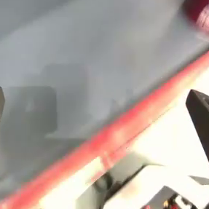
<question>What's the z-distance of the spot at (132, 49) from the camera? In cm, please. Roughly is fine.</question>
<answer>27</answer>
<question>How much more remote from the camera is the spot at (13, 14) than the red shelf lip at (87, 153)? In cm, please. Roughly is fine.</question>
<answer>4</answer>
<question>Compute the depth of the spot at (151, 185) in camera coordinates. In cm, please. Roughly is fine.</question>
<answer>98</answer>
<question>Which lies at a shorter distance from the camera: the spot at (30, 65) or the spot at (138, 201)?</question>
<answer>spot at (30, 65)</answer>
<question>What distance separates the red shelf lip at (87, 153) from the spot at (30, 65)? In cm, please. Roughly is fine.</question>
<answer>11</answer>
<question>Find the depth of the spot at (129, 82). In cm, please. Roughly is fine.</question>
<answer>26</answer>
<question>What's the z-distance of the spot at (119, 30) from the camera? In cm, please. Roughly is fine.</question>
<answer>28</answer>
